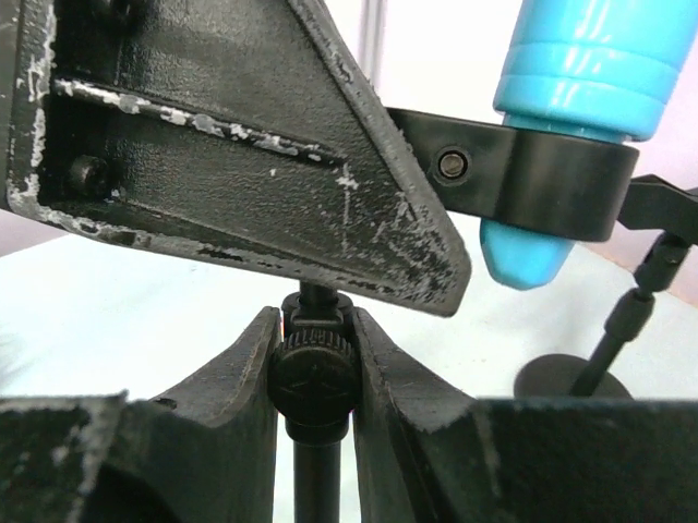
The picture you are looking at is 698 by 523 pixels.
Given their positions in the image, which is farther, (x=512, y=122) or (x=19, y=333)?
(x=19, y=333)

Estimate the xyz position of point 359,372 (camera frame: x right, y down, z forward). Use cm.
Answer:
(0.2, 2.6, 11.1)

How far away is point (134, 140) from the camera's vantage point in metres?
0.09

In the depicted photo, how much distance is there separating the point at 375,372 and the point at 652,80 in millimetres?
73

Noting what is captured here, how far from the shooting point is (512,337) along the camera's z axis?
1.761 ft

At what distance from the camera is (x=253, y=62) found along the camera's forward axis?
81mm

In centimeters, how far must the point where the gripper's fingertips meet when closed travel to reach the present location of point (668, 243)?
30.3

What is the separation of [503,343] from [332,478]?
438mm

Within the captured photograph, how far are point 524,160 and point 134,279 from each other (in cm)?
56.4

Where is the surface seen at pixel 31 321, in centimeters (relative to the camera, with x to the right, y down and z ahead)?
(-36.1, 6.9, 50.6)

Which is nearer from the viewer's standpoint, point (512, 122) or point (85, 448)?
point (85, 448)

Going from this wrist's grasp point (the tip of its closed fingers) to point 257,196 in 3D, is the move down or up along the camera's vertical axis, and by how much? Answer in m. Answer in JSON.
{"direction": "up", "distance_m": 0.030}

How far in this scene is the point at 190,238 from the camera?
0.276 feet

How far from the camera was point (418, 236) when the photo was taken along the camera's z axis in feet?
0.29

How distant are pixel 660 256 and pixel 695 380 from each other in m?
0.24

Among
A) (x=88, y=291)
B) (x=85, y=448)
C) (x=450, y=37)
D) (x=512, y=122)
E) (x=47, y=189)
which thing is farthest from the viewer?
(x=450, y=37)

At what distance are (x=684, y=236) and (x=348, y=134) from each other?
330 mm

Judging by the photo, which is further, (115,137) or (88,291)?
(88,291)

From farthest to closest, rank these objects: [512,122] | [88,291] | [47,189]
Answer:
[88,291], [512,122], [47,189]

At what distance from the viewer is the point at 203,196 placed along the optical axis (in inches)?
3.47

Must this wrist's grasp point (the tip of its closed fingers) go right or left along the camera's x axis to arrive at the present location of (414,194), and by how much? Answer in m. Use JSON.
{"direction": "right", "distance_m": 0.023}

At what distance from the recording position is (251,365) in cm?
9.5

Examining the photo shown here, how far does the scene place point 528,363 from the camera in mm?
500

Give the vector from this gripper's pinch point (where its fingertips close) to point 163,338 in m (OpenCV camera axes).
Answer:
(-0.193, 0.067, 0.352)

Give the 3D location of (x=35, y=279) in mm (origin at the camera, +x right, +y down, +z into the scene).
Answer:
(-392, 22, 557)

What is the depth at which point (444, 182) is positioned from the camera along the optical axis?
0.10 m

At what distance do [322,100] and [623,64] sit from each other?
53 mm
